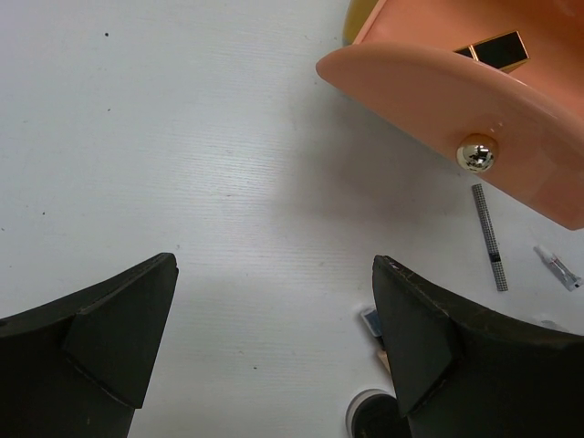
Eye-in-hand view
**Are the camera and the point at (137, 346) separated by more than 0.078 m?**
yes

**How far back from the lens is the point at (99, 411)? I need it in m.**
It's roughly 0.092 m from the lens.

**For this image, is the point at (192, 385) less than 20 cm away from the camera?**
no

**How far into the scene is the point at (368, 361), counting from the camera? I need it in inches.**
About 14.9 in from the camera.

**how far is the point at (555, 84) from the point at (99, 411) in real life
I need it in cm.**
About 32.5 cm, straight-line.

